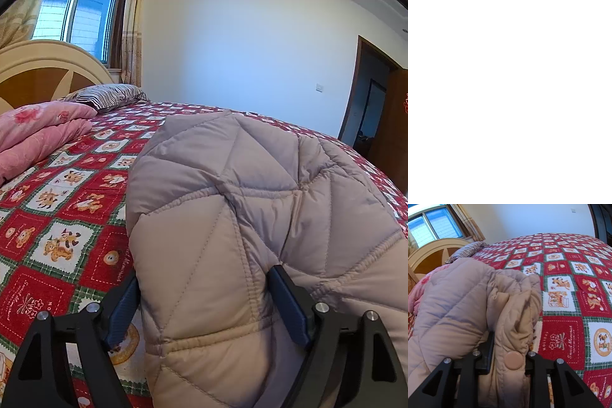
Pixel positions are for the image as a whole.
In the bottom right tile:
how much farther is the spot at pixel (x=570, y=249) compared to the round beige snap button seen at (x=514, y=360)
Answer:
0.296 metres
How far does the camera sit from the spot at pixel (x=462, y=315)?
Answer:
0.086 metres
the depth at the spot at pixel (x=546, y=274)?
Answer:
0.277 metres
